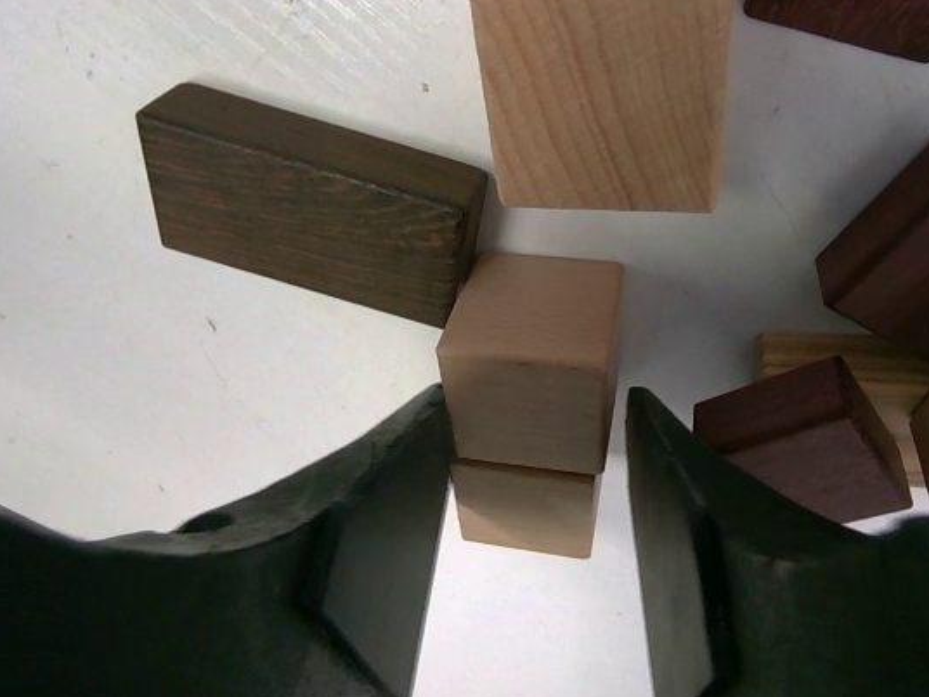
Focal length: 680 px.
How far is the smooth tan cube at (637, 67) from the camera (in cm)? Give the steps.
Real span ≈ 2.9 cm
Endpoints: (480, 67), (727, 67)
Span in the image = 727 − 480 = 247 px
Depth = focal length × real span / span in the image = 680 × 2.9 / 247 = 8.0 cm
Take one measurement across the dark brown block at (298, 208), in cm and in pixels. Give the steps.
Real span ≈ 3.2 cm
Endpoints: (278, 278), (323, 123)
Span in the image = √((323 − 278)² + (278 − 123)²) = 161 px
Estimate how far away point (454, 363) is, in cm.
11.9
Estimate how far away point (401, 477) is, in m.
0.101
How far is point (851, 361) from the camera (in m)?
0.129
